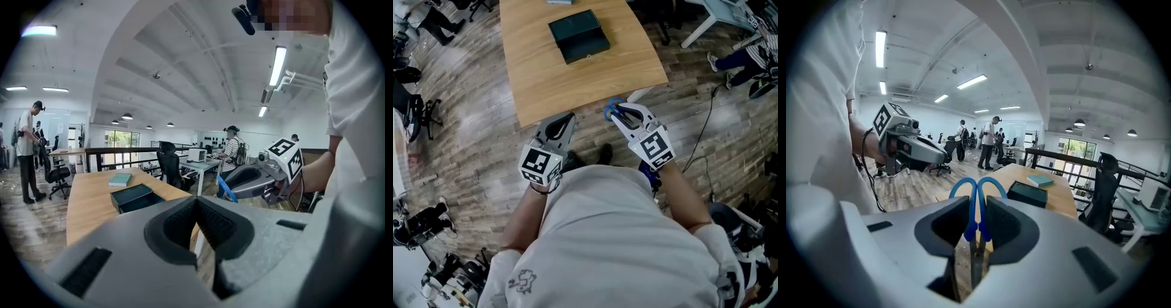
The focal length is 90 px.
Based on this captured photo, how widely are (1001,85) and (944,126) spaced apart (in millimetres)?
3963

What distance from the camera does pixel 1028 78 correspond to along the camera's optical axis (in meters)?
1.105

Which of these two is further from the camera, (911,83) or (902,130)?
(911,83)

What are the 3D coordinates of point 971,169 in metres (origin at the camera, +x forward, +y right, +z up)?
(2.936, -0.217, -0.564)

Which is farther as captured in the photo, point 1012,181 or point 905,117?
point 1012,181

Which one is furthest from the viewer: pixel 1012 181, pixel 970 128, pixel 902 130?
pixel 970 128

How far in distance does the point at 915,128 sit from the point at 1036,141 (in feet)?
15.577

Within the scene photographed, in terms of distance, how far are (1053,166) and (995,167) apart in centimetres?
518.2

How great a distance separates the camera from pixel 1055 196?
0.528 meters

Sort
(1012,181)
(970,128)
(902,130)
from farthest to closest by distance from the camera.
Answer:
(970,128) → (1012,181) → (902,130)

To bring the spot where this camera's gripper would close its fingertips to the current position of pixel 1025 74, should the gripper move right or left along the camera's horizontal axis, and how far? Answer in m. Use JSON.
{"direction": "right", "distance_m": 0.729}

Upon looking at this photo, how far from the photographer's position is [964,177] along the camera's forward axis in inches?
95.23

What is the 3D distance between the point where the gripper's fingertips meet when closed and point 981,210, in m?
0.022

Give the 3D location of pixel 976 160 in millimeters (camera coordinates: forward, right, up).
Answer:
(4093, -55, -344)

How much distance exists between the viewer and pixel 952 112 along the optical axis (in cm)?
564.0

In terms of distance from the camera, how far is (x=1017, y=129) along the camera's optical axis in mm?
5088

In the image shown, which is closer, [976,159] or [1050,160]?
[976,159]

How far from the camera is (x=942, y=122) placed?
5.347 m

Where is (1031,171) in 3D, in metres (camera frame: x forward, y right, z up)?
(1.065, 0.693, -0.239)

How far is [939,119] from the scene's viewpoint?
5.224 metres

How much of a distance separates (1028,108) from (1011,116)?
1120 mm

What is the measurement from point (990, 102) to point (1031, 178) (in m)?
5.966

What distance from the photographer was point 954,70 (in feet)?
5.968

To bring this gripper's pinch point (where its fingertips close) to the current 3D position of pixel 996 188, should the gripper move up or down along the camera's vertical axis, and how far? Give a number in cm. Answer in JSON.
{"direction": "down", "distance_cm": 22.1}

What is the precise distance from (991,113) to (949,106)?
2911mm

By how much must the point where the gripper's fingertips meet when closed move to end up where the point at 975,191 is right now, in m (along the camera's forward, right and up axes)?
(0.005, 0.004, 0.004)

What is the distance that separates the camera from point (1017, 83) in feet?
10.469
